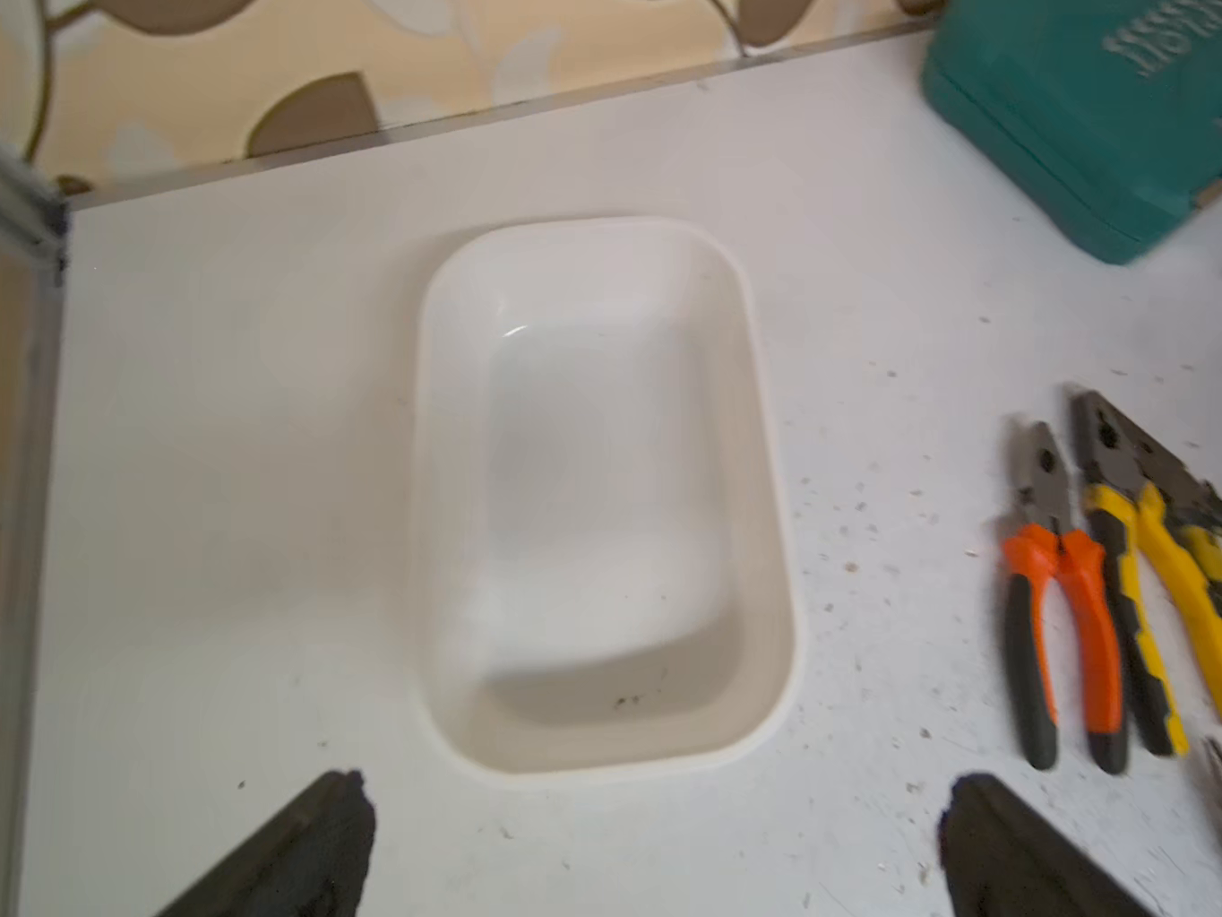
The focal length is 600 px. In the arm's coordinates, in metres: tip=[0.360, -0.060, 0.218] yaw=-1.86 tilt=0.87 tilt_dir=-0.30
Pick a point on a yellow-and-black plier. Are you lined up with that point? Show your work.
Yellow-and-black plier: at (1148, 490)
Where the gripper would land if it went straight down: (653, 762)
Gap right in the image: about 0.260 m
Gap up in the image: about 0.118 m
Image right, in the arm's axes = (cos(yaw), sin(yaw)) = (cos(-1.86), sin(-1.86)) = (-0.285, -0.958)
Image up, in the arm's axes = (-sin(yaw), cos(yaw)) = (0.958, -0.285)
Move = gap right * image right + gap up * image up = 0.260 * (-0.285, -0.958) + 0.118 * (0.958, -0.285) = (0.039, -0.283) m
Goal = tip + move = (0.360, -0.060) + (0.039, -0.283) = (0.399, -0.343) m
Length of the move = sqrt(0.039^2 + (-0.283)^2) = 0.286 m
Lined up (within 0.02 m)? 0.286 >= 0.02, so no
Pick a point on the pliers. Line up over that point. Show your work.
Pliers: at (1052, 549)
Where the gripper would land if it went straight down: (653, 762)
Gap right in the image: about 0.200 m
Gap up in the image: about 0.088 m
Image right, in the arm's axes = (cos(yaw), sin(yaw)) = (cos(-1.86), sin(-1.86)) = (-0.285, -0.958)
Image up, in the arm's axes = (-sin(yaw), cos(yaw)) = (0.958, -0.285)
Move = gap right * image right + gap up * image up = 0.200 * (-0.285, -0.958) + 0.088 * (0.958, -0.285) = (0.027, -0.217) m
Goal = tip + move = (0.360, -0.060) + (0.027, -0.217) = (0.387, -0.277) m
Length of the move = sqrt(0.027^2 + (-0.217)^2) = 0.219 m
Lined up already (within 0.02 m)? 0.219 >= 0.02, so no
